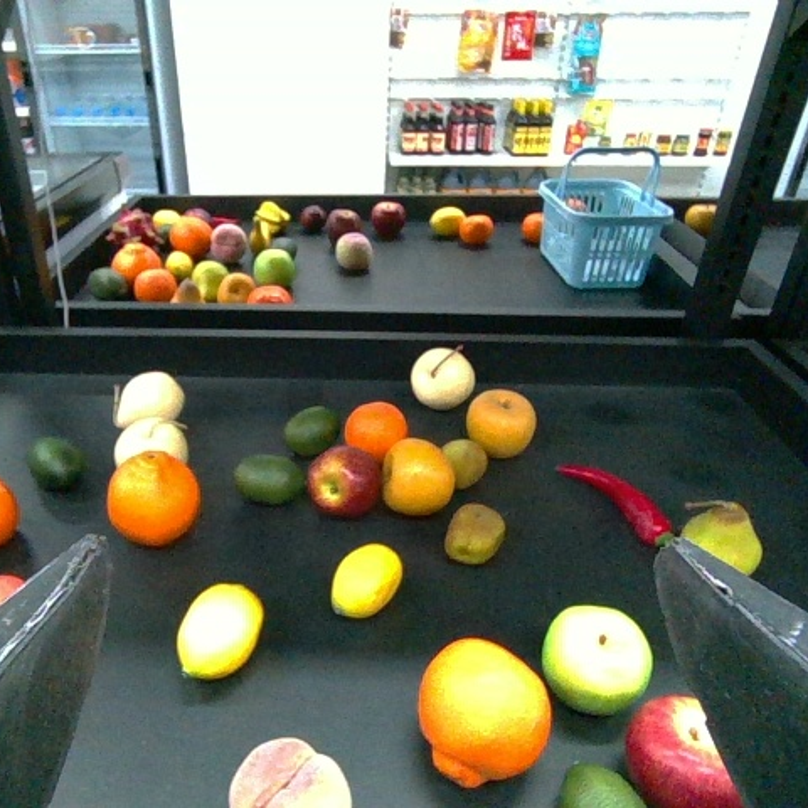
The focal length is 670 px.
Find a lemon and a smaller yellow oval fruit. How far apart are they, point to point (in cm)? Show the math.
Lemon: pixel (219, 632), depth ≈ 56.4 cm
Smaller yellow oval fruit: pixel (366, 578), depth ≈ 62.5 cm
Offset across the image ≈ 13.1 cm
Depth offset = 62.5 - 56.4 = 6.1 cm
Distance = sqrt(offset across the image^2 + depth offset^2) = sqrt(13.1^2 + 6.1^2) = 14.5 cm
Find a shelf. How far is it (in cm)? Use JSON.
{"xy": [728, 421], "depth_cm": 93.5}
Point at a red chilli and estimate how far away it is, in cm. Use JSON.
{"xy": [642, 509], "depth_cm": 73.7}
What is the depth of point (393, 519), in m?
0.76
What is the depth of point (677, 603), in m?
0.10
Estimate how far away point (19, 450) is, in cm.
87.6
